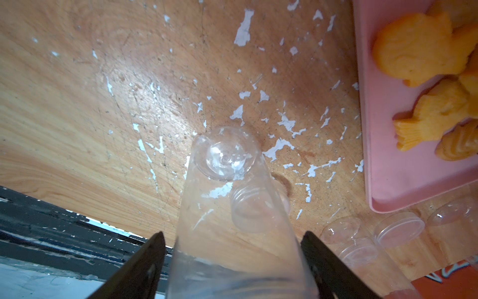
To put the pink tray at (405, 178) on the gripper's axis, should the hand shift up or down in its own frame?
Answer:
down
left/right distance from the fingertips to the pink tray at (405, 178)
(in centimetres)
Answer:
20.2 cm to the right
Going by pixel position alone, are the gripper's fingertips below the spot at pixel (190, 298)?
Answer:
no
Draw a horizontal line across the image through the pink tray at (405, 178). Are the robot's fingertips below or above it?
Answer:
below
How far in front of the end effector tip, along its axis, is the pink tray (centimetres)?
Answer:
10.0 cm
